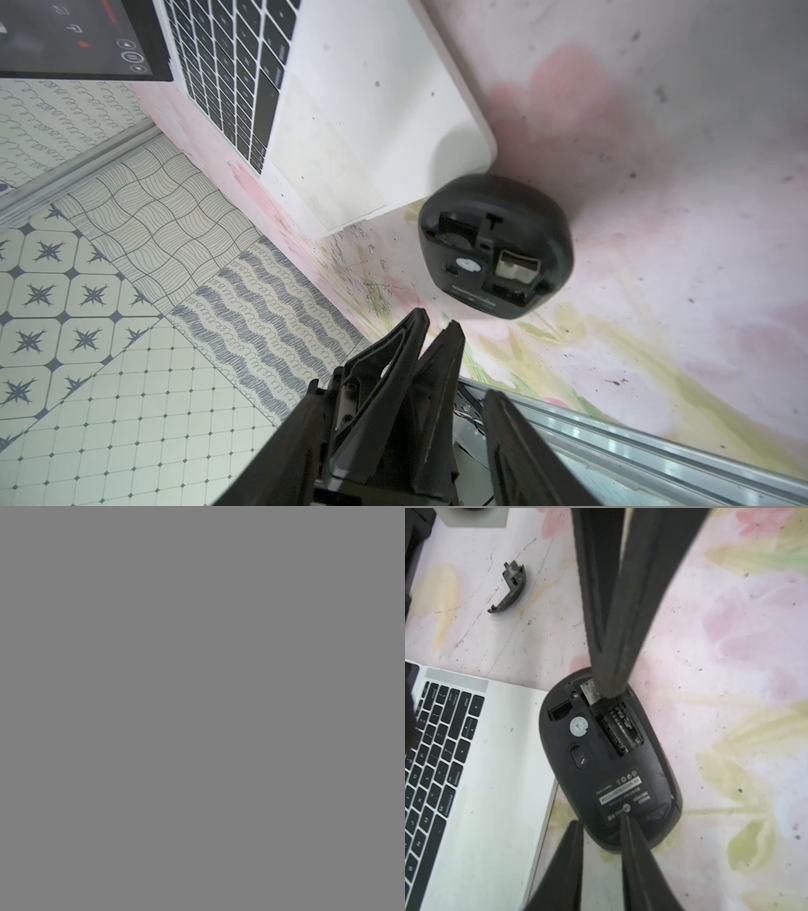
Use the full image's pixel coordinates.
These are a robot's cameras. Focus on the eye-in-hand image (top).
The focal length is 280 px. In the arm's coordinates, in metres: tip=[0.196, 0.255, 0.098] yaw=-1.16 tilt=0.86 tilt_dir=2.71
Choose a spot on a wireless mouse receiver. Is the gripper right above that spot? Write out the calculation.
Wireless mouse receiver: pixel (518, 265)
Where the gripper would land: (490, 287)
Gap right in the picture ≈ 0.005 m
Gap up in the picture ≈ 0.023 m
Picture right, in the arm's axes = (cos(yaw), sin(yaw)) = (cos(-1.16), sin(-1.16)) = (0.399, -0.917)
Picture up, in the arm's axes = (-sin(yaw), cos(yaw)) = (0.917, 0.399)
Move = gap right × picture right + gap up × picture up = 0.005 × (0.399, -0.917) + 0.023 × (0.917, 0.399) = (0.023, 0.005) m
Target = tip + move = (0.196, 0.255) + (0.023, 0.005) = (0.219, 0.260) m
Distance to move = √(0.023² + 0.005²) = 0.024 m
Lined up (within 0.02 m)? 0.024 ≥ 0.02, so no
